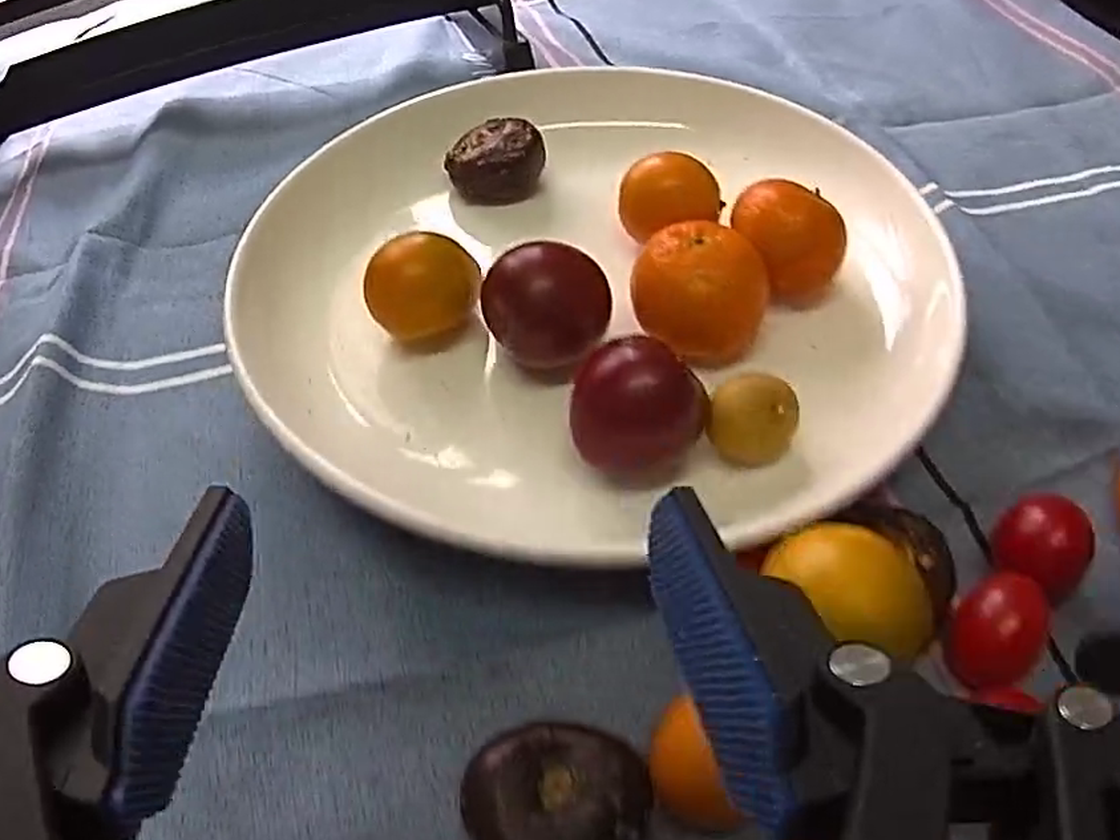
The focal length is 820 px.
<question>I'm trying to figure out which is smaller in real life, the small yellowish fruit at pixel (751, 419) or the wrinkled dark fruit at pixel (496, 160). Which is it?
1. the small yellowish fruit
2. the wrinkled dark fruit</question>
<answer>1. the small yellowish fruit</answer>
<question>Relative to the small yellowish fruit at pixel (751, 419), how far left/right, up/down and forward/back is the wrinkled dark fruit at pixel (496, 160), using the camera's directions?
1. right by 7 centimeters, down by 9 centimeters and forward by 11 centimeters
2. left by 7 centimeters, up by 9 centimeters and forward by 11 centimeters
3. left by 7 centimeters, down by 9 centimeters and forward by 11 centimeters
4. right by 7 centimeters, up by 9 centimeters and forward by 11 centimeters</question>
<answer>2. left by 7 centimeters, up by 9 centimeters and forward by 11 centimeters</answer>
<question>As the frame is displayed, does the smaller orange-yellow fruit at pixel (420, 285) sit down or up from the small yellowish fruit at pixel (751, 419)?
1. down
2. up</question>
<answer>2. up</answer>
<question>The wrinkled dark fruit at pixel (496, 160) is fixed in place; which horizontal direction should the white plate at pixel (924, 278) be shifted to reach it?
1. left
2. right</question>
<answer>1. left</answer>
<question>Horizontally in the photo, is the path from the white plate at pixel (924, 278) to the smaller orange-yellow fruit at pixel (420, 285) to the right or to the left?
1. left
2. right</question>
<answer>1. left</answer>
